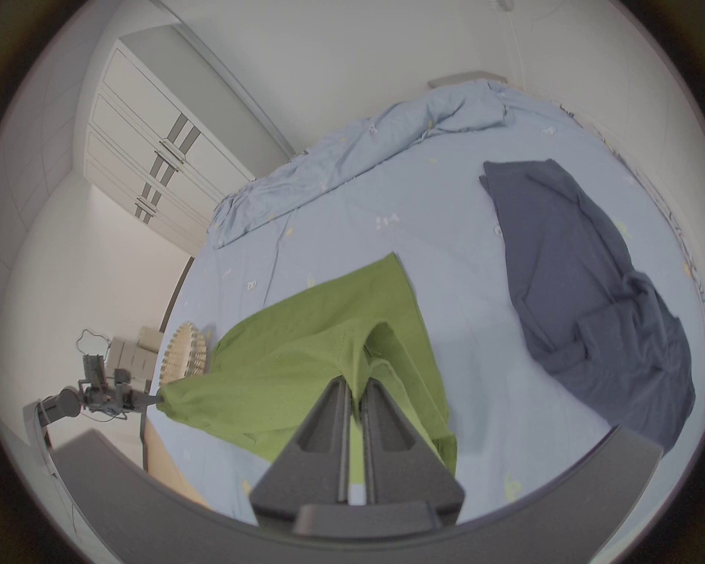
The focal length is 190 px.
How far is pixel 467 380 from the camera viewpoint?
0.630ft

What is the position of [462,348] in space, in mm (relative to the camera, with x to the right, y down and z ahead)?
(139, 83, 212)

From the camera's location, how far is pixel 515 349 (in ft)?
0.585

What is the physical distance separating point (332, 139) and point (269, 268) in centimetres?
56.3

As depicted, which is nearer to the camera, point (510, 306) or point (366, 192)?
point (510, 306)

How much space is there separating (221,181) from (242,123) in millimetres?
437

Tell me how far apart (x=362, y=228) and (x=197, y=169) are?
4.533 feet

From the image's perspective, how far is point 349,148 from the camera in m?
0.523

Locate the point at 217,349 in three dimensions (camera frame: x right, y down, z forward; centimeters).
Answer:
(-35.6, 17.6, 42.3)

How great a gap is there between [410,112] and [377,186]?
29.7 cm

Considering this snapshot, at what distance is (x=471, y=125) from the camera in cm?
38.4

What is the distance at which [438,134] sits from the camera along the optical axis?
17.82 inches

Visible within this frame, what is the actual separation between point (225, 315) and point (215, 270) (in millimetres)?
338

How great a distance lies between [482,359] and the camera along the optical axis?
194 mm

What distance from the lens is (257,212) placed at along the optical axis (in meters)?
0.692

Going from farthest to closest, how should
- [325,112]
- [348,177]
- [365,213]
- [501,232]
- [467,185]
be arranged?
[325,112]
[348,177]
[365,213]
[467,185]
[501,232]

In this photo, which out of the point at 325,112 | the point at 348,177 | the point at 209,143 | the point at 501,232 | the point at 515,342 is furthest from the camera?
the point at 325,112

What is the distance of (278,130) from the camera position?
1.190 metres

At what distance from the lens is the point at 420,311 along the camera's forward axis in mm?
261

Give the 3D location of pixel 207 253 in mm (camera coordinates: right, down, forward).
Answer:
(-838, -166, 927)

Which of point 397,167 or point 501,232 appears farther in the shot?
point 397,167

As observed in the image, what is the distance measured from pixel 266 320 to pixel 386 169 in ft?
1.611

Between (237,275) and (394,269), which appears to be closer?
(394,269)
